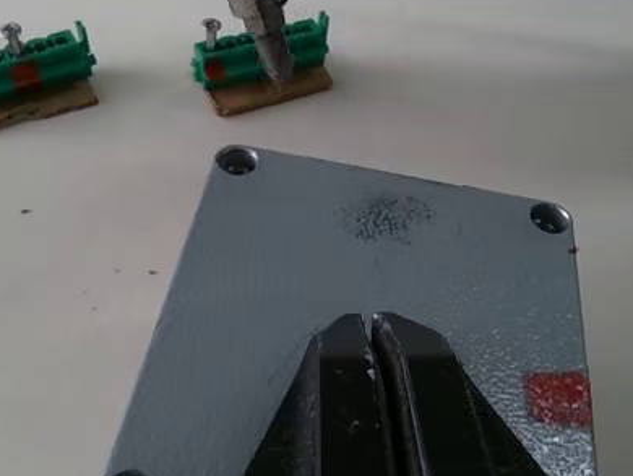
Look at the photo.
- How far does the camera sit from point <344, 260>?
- 11.4 cm
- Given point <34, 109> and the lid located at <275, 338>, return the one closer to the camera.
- The lid located at <275, 338>
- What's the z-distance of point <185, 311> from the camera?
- 10.5 cm
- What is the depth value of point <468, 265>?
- 11.6 cm
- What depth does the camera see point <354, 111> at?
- 22.8 cm
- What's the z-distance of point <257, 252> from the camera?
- 11.4 cm
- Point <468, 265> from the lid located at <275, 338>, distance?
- 3.8 cm
